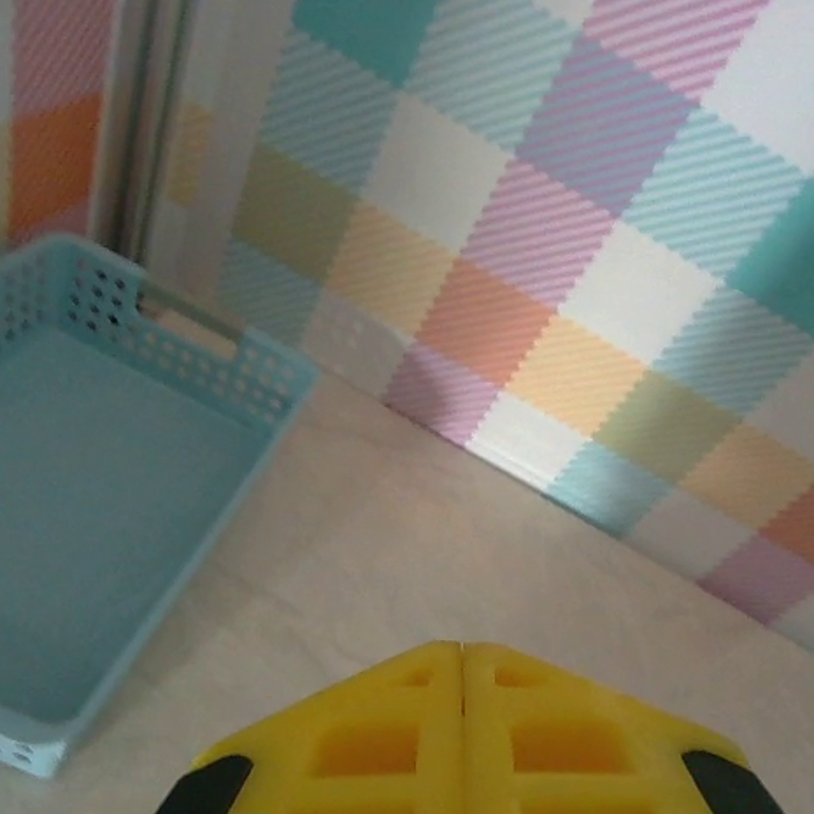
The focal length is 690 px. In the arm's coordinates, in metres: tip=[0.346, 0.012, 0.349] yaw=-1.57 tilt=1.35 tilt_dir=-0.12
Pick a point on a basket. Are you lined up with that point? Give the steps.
Basket: pixel (88, 444)
Where the gripper would land if it went straight down: below the image
Error right in the image ≈ -0.120 m
Error up in the image ≈ 0.291 m
Image right, in the arm's axes = (cos(yaw), sin(yaw)) = (cos(-1.57), sin(-1.57)) = (0.001, -1.000)
Image up, in the arm's axes = (-sin(yaw), cos(yaw)) = (1.000, 0.001)
Move = error right * image right + error up * image up = -0.120 * (0.001, -1.000) + 0.291 * (1.000, 0.001) = (0.291, 0.120) m
Goal = tip + move = (0.346, 0.012) + (0.291, 0.120) = (0.637, 0.132) m
Distance to move = sqrt(0.291^2 + 0.120^2) = 0.315 m
Lined up (within 0.02 m)? 0.315 >= 0.02, so no
